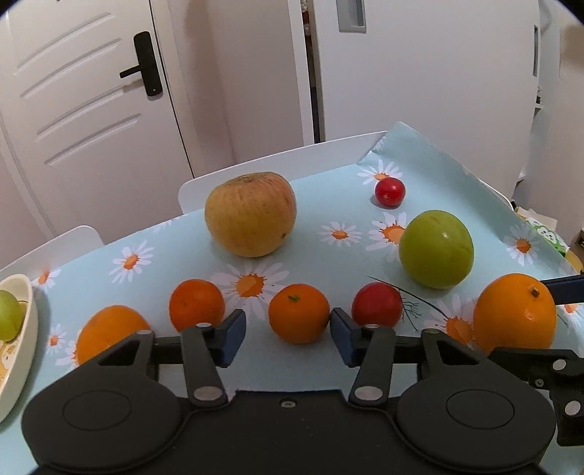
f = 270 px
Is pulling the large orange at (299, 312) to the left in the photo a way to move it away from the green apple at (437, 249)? Yes.
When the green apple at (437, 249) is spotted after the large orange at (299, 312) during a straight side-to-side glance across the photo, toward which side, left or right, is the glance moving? Right.
